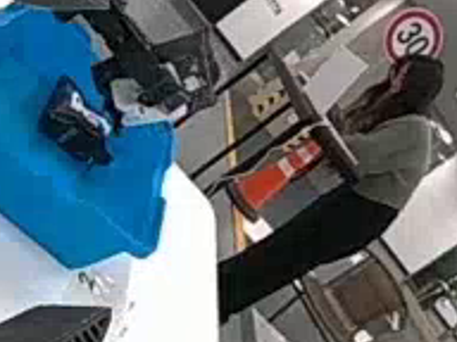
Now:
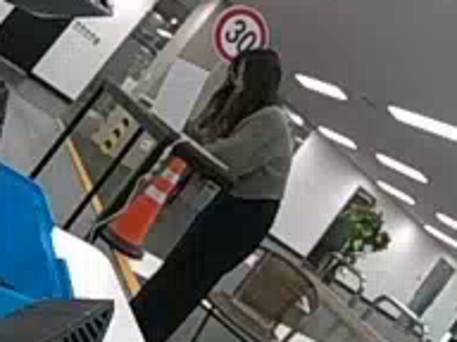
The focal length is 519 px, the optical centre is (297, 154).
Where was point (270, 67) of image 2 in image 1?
[432, 77]
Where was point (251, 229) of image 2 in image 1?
[363, 228]
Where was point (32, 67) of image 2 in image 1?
[217, 21]
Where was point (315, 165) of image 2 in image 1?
[449, 187]
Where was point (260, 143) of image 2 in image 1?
[397, 148]
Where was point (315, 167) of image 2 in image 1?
[448, 189]
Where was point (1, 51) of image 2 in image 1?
[196, 0]
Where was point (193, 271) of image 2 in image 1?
[294, 252]
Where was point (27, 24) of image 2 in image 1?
out of view
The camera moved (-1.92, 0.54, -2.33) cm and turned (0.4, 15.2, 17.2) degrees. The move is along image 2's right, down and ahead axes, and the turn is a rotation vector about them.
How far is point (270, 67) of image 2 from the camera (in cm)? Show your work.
Same point in image 1: (432, 77)
Lens distortion: small
Without the rotation = (432, 77) rotated by (-0.4, -15.2, -17.2) degrees = (266, 67)
Shift in x = 266 - 270 = -4 px, too small to triangulate
Estimated depth ≈ 236.4 cm
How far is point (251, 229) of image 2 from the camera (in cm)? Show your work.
Same point in image 1: (363, 228)
Lens distortion: small
Without the rotation = (363, 228) rotated by (-0.4, -15.2, -17.2) degrees = (246, 229)
Shift in x = 246 - 251 = -5 px, too small to triangulate
Estimated depth ≈ 218.6 cm
